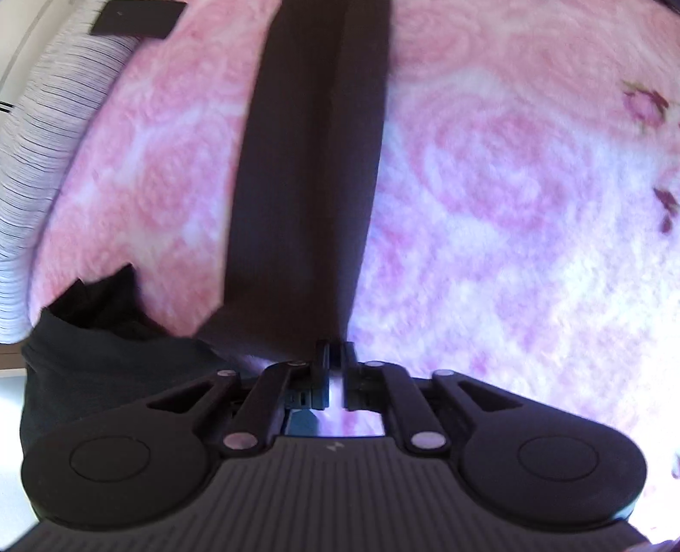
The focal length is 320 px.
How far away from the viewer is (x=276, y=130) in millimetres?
201

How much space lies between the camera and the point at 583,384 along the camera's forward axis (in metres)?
0.14

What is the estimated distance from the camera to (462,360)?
169 millimetres

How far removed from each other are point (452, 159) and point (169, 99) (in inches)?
10.53

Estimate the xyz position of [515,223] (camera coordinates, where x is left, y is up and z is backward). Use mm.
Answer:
(-98, 29, -159)

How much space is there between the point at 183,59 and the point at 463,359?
365mm

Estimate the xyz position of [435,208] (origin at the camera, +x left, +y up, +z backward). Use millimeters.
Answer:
(-55, 39, -176)

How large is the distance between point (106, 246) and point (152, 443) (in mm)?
323

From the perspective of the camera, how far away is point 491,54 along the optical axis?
14.6 centimetres

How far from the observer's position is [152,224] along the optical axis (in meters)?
0.25

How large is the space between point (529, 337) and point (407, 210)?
0.334 ft

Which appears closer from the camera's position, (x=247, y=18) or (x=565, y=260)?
(x=565, y=260)

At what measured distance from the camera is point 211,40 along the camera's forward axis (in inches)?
9.16

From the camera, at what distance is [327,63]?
188 millimetres

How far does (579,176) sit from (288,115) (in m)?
0.19

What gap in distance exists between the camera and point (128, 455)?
0.05 metres

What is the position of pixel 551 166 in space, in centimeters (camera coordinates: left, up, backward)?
(-12.0, 6.2, -14.6)

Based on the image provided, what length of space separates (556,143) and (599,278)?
8.1cm

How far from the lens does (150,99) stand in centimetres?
26.1

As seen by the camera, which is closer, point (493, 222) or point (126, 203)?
point (493, 222)
